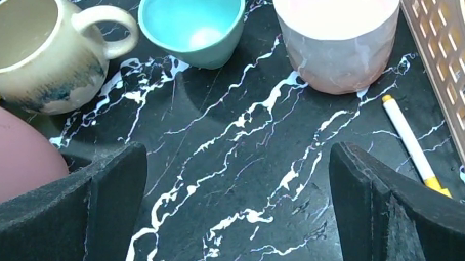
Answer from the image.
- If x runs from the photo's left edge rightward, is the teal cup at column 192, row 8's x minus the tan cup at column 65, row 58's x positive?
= yes
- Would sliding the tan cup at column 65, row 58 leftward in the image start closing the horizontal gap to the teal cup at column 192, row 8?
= no
